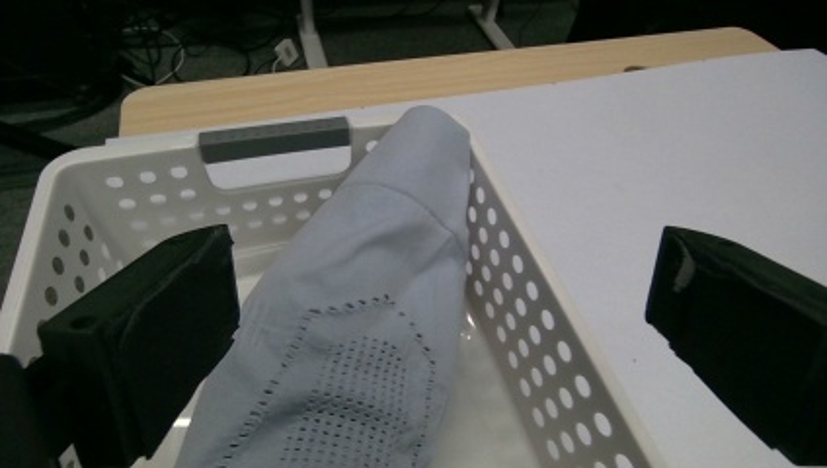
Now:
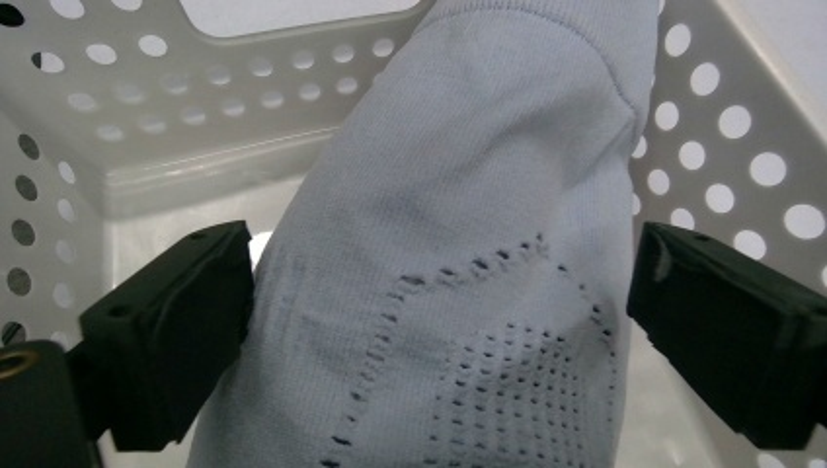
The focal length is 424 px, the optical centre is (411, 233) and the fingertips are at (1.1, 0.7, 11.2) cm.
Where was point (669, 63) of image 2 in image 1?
[491, 227]
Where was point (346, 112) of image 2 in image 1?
[294, 232]
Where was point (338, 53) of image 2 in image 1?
[298, 197]
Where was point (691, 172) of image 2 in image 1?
[508, 291]
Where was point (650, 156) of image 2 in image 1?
[492, 280]
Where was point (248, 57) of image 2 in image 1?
[242, 199]
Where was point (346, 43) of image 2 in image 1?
[302, 192]
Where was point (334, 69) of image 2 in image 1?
[295, 205]
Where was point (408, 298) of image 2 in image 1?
[312, 319]
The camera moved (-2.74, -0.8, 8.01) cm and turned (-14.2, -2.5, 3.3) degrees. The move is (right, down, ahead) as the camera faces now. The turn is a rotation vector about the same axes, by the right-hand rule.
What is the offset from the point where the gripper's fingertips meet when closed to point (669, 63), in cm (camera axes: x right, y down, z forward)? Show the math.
In image 1: (491, 227)
Lens distortion: small
With the camera's turn undone = (491, 227) rotated by (14.2, 2.5, -3.3) degrees = (510, 113)
Disparity in x = 510 - 669 = -159 px
Pixels from centre = 510 - 411 = 99 px
Depth = (focal length * move right - pixels from centre * move ahead) / disparity = (424 * (-2.74) - 99 * 8.01) / (-159) = (-1161.76 - 792.99) / (-159) = -1954.75 / (-159) = 12.3 cm
Right of the camera = (x - centre x) * depth / focal length = (669 - 411) * 12.3 / 424 = 7.5 cm
Down from the camera = (y - centre y) * depth / focal length = (63 - 233) * 12.3 / 424 = -4.9 cm
From the fingertips = (right, down, depth) - fingertips = (7.5, -4.9, 12.3) - (1.1, 0.7, 11.2) = (6.4, -5.6, 1.1) cm
Is that point where the fingertips would close? no
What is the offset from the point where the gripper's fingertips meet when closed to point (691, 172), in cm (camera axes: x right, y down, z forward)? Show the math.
In image 1: (508, 291)
Lens distortion: small
With the camera's turn undone = (508, 291) rotated by (14.2, 2.5, -3.3) degrees = (528, 179)
Disparity in x = 528 - 691 = -163 px
Pixels from centre = 528 - 411 = 117 px
Depth = (focal length * move right - pixels from centre * move ahead) / disparity = (424 * (-2.74) - 117 * 8.01) / (-163) = (-1161.76 - 937.17) / (-163) = -2098.93 / (-163) = 12.9 cm
Right of the camera = (x - centre x) * depth / focal length = (691 - 411) * 12.9 / 424 = 8.5 cm
Down from the camera = (y - centre y) * depth / focal length = (172 - 233) * 12.9 / 424 = -1.9 cm
From the fingertips = (right, down, depth) - fingertips = (8.5, -1.9, 12.9) - (1.1, 0.7, 11.2) = (7.4, -2.6, 1.7) cm
Is that point where the fingertips would close? no
